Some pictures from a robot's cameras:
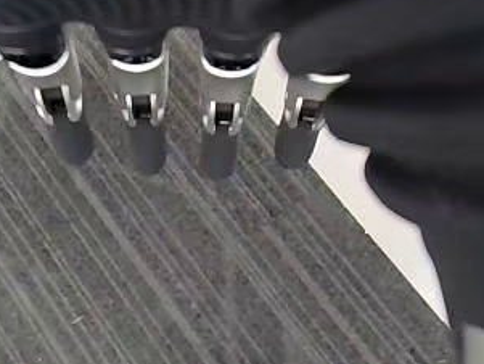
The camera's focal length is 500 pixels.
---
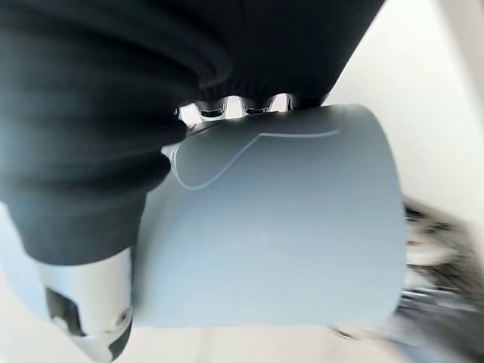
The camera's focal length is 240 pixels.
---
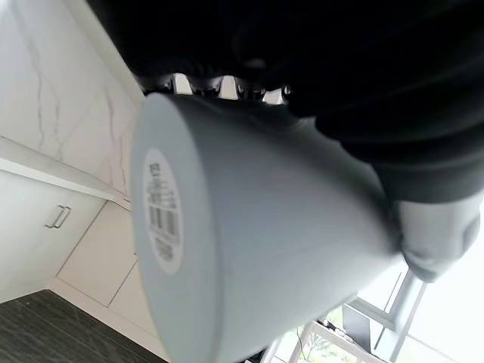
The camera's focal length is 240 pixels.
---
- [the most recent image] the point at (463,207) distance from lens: 65 mm.
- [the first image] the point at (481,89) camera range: 54 mm.
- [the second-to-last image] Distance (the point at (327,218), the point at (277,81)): 53 mm.
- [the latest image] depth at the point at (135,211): 117 mm.
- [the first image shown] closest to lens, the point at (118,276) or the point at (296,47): The point at (296,47).
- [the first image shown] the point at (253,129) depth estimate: 741 mm.
